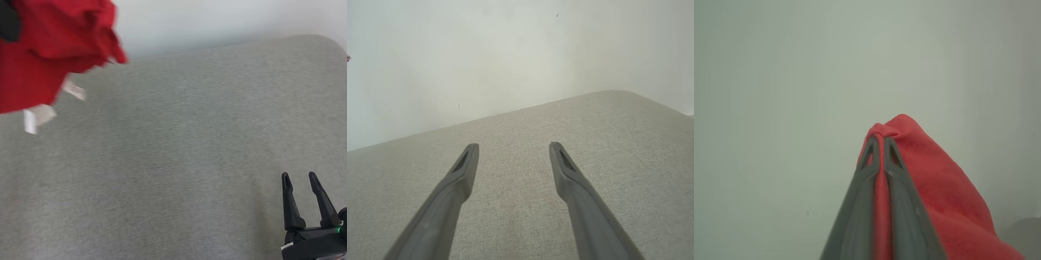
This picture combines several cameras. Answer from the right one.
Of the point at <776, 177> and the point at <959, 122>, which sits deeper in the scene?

The point at <959, 122>.

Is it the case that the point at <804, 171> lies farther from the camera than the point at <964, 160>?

No.

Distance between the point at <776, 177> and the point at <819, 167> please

3.8 in.

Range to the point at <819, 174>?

17.0 in.

